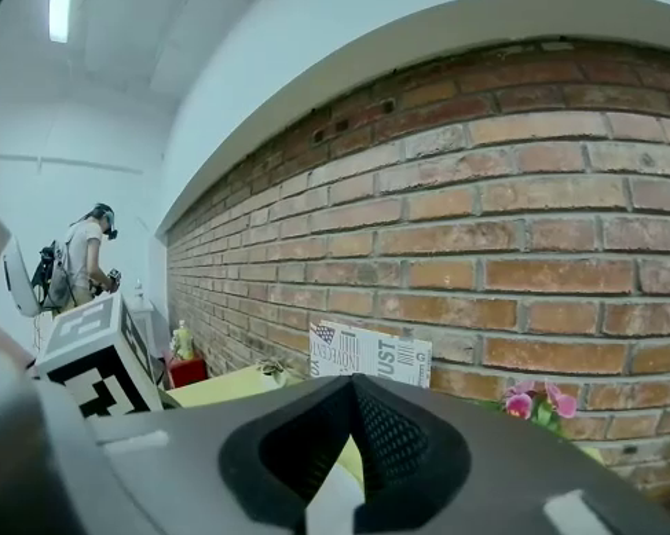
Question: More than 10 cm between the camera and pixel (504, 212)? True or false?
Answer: true

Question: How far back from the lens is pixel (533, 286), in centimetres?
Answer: approx. 21.6 cm

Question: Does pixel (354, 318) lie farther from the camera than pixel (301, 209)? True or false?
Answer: false

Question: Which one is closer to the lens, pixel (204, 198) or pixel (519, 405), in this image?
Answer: pixel (519, 405)

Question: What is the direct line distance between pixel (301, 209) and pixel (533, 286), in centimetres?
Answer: approx. 49.7 cm

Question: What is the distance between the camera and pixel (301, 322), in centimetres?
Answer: approx. 50.6 cm

